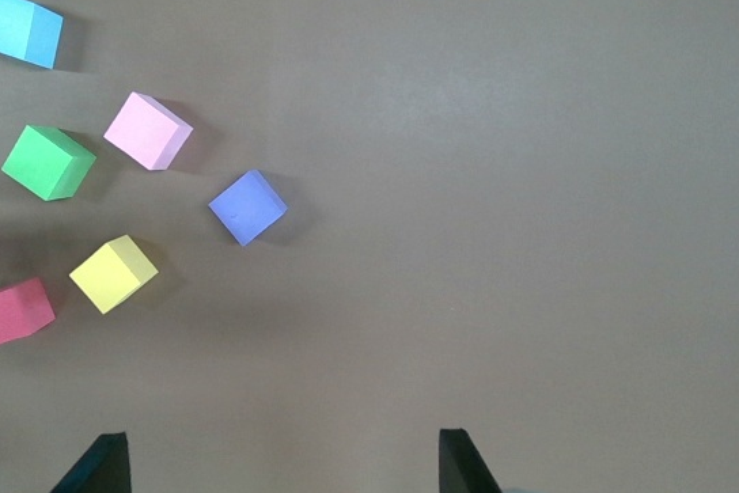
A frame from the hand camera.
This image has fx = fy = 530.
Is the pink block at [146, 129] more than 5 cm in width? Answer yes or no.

yes

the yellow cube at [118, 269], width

~7.7 cm

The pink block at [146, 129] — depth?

~56.4 cm

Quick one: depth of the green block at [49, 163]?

~57.0 cm

